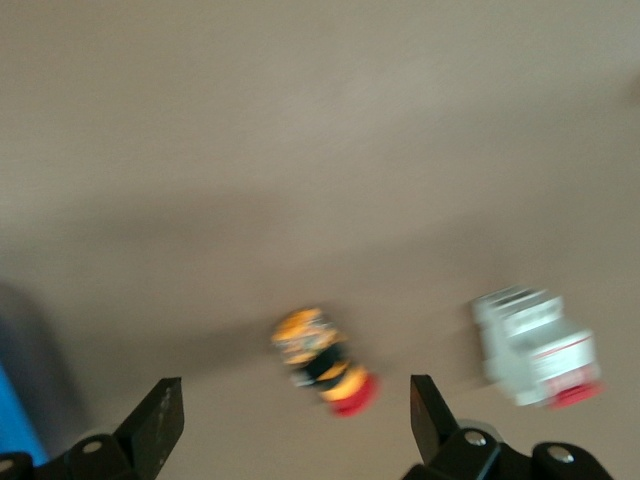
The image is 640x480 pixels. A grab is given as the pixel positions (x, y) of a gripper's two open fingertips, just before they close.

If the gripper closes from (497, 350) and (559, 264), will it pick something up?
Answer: No

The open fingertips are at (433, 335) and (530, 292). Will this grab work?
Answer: No

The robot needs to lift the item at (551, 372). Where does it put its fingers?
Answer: [[504, 396], [568, 313]]

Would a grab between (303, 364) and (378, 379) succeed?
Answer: No

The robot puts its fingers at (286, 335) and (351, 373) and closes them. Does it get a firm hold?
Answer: No

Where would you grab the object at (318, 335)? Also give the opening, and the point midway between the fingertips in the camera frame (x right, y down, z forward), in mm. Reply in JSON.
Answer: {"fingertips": [[287, 379], [351, 330]], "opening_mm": 59, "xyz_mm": [-2, 83, 284]}

